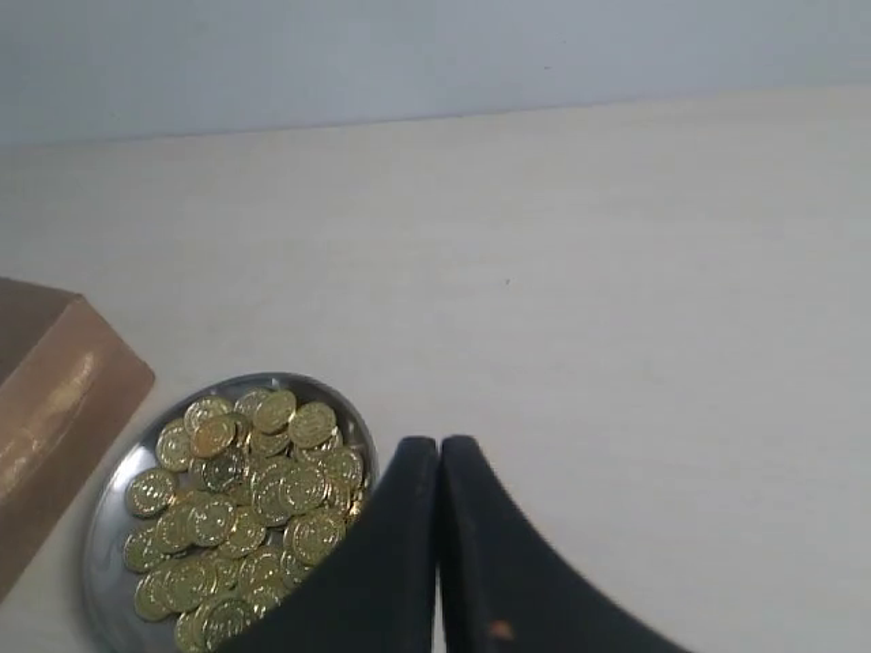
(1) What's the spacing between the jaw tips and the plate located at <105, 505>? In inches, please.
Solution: 16.5 inches
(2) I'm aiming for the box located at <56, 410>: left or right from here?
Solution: Left
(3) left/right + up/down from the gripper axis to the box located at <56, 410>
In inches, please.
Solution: 9.9 inches left; 6.3 inches down
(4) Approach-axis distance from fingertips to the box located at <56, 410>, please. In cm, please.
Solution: 30.7 centimetres
